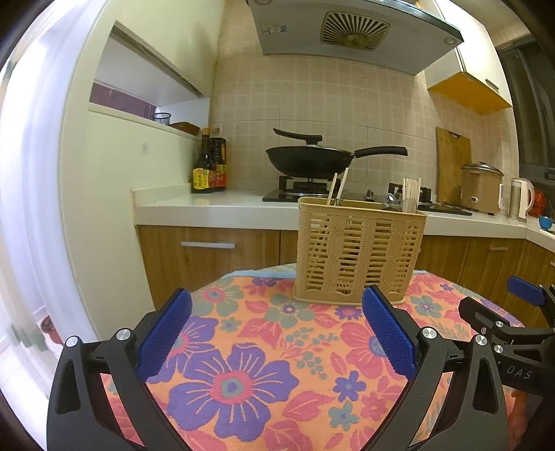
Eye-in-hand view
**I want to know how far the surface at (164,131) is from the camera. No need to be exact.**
Somewhere near 60cm.

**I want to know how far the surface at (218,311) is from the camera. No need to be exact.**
It's about 27cm away.

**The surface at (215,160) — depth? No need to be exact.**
About 88cm from the camera.

